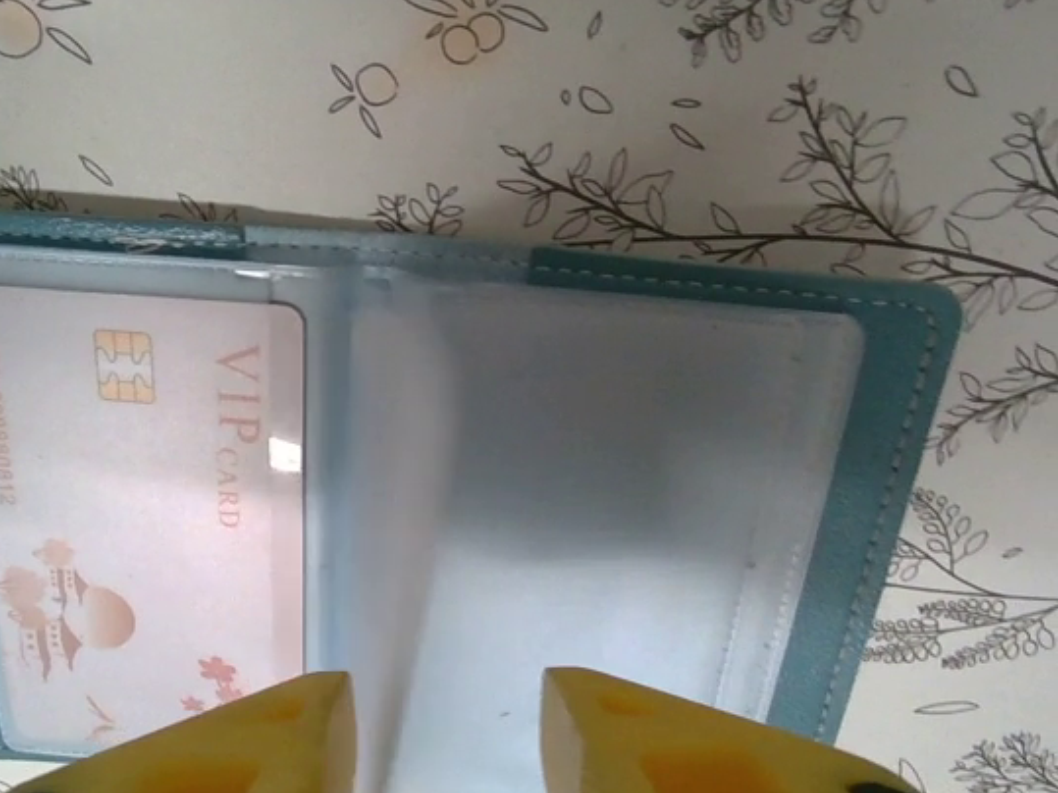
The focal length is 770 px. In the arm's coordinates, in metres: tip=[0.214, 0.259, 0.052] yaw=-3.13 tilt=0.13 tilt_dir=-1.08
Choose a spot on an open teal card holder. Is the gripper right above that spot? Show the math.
Open teal card holder: at (896, 493)
Spot straight below the gripper: (459, 554)
Gap right in the picture ≈ 0.072 m
Gap up in the picture ≈ 0.009 m
Picture right, in the arm's axes = (cos(yaw), sin(yaw)) = (cos(-3.13), sin(-3.13)) = (-1.000, -0.012)
Picture up, in the arm's axes = (-sin(yaw), cos(yaw)) = (0.012, -1.000)
Move = gap right · picture right + gap up · picture up = 0.072 · (-1.000, -0.012) + 0.009 · (0.012, -1.000) = (-0.072, -0.010) m
Target = tip + move = (0.214, 0.259) + (-0.072, -0.010) = (0.142, 0.249) m
Distance to move = √((-0.072)² + (-0.010)²) = 0.073 m
Lined up (within 0.02 m)? 0.073 ≥ 0.02, so no
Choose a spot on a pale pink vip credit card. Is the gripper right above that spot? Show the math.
Pale pink vip credit card: at (122, 532)
Spot straight below the gripper: (459, 554)
Gap right in the picture ≈ -0.056 m
Gap up in the picture ≈ 0.005 m
Picture right, in the arm's axes = (cos(yaw), sin(yaw)) = (cos(-3.13), sin(-3.13)) = (-1.000, -0.012)
Picture up, in the arm's axes = (-sin(yaw), cos(yaw)) = (0.012, -1.000)
Move = gap right · picture right + gap up · picture up = -0.056 · (-1.000, -0.012) + 0.005 · (0.012, -1.000) = (0.056, -0.004) m
Target = tip + move = (0.214, 0.259) + (0.056, -0.004) = (0.270, 0.255) m
Distance to move = √(0.056² + (-0.004)²) = 0.056 m
Lined up (within 0.02 m)? 0.056 ≥ 0.02, so no
